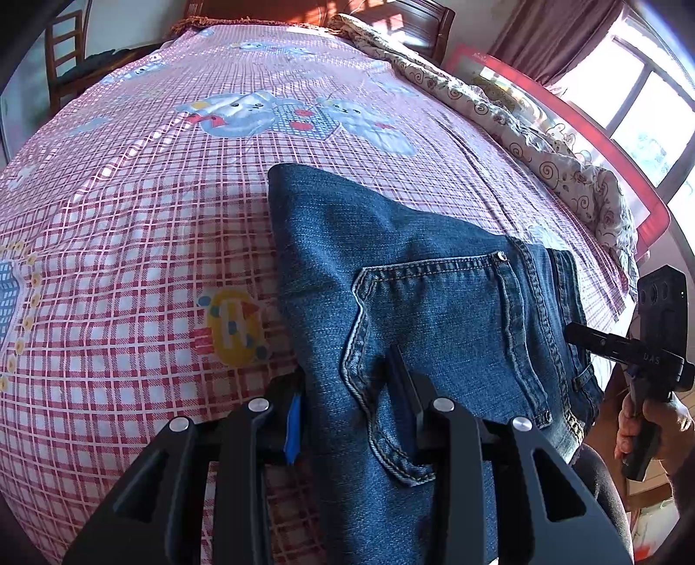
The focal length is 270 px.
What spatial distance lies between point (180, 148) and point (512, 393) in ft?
0.975

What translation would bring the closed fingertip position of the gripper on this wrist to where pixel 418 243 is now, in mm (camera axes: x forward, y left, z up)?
(10, -39, 61)

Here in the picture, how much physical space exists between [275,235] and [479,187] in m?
0.307

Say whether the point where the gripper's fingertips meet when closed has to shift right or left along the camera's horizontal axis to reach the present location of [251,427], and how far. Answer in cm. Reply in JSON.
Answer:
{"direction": "left", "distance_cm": 2.7}

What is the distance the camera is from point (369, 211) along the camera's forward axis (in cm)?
13.4

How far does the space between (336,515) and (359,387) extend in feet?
0.160

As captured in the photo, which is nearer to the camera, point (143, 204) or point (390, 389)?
point (390, 389)

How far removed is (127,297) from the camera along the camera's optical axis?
10.0 cm

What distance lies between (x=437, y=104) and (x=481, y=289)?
2.386 feet

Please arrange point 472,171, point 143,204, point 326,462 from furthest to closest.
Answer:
point 472,171, point 143,204, point 326,462

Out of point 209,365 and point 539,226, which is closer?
point 209,365

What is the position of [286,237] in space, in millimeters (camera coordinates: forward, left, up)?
(114, 26, 24)

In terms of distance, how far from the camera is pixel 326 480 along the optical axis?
0.243 ft

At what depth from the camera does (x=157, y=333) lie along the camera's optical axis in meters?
0.099

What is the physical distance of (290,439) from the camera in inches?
2.64

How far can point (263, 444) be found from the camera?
63mm

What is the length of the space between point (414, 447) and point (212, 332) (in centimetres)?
9.5

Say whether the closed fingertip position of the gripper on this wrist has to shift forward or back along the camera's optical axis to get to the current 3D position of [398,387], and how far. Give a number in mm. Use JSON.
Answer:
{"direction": "back", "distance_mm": 41}

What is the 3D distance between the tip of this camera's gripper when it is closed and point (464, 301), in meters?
0.071

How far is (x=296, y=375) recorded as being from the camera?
9.4 cm

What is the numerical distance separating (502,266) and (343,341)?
0.124 meters

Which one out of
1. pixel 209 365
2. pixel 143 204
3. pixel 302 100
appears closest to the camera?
pixel 209 365

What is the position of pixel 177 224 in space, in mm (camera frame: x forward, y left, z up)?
(132, 100, 40)

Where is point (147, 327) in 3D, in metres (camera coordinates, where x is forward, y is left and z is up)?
(0.098, 0.093, -0.016)

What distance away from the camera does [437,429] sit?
6.8 cm

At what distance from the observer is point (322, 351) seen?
0.310 feet

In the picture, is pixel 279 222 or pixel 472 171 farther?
pixel 472 171
